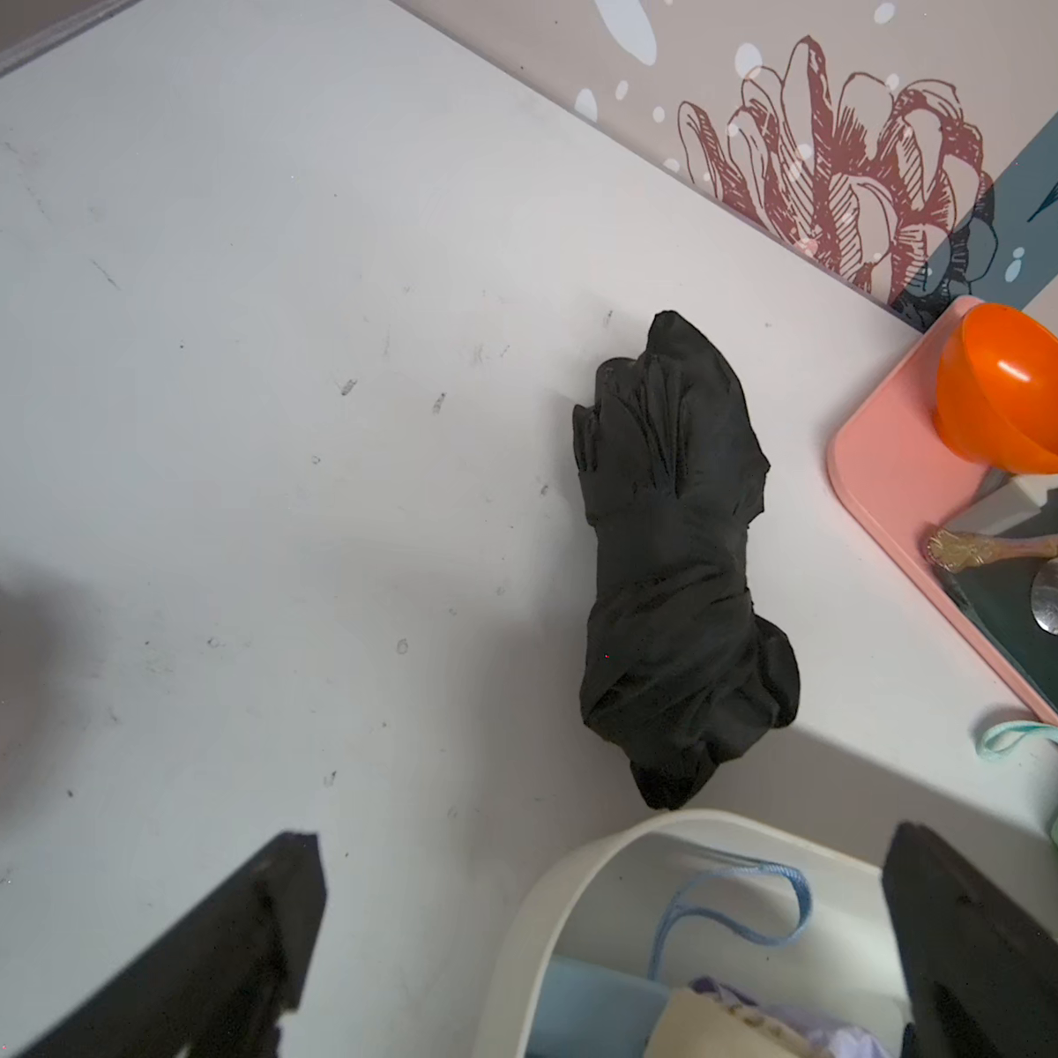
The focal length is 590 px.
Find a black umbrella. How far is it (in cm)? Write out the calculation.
Pixel: (678, 569)
Opposite edges: (642, 352), (703, 786)
Span in pixels = √((703 - 642)² + (786 - 352)²) = 438 px
Real span ≈ 17.3 cm
Distance = focal length × real span / span in pixels = 590 × 17.3 / 438 = 23.3 cm
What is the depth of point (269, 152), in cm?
31.0
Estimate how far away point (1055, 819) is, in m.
0.308
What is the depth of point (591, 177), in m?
0.392
